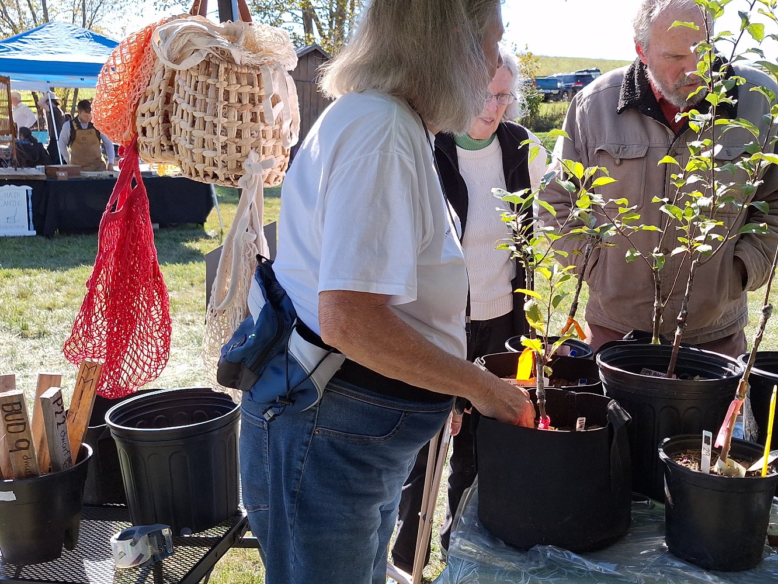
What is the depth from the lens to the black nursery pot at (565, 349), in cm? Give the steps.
Edges: (505, 342), (592, 349)
Physical size across the line of sight ≈ 20.5 cm
Apparent size = √((592 - 505)² + (349 - 342)²) = 87 px
Focal length ≈ 820 px
Depth = focal length × physical size / apparent size = 820 × 20.5 / 87 = 193.2 cm
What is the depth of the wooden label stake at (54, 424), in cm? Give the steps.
Edges: (49, 387), (61, 470)
Physical size across the line of sight ≈ 18.2 cm
Apparent size = √((61 - 49)² + (470 - 387)²) = 84 px
Depth = focal length × physical size / apparent size = 820 × 18.2 / 84 = 177.7 cm
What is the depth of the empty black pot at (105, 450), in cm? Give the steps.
Edges: (126, 395), (99, 505)
Physical size across the line of sight ≈ 29.3 cm
Apparent size = √((126 - 99)² + (505 - 395)²) = 113 px
Depth = focal length × physical size / apparent size = 820 × 29.3 / 113 = 212.6 cm
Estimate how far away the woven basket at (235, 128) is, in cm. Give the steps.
Edges: (229, 63), (229, 186)
Physical size across the line of sight ≈ 28.7 cm
Apparent size = 186 - 63 = 123 px
Depth = focal length × physical size / apparent size = 820 × 28.7 / 123 = 191.3 cm
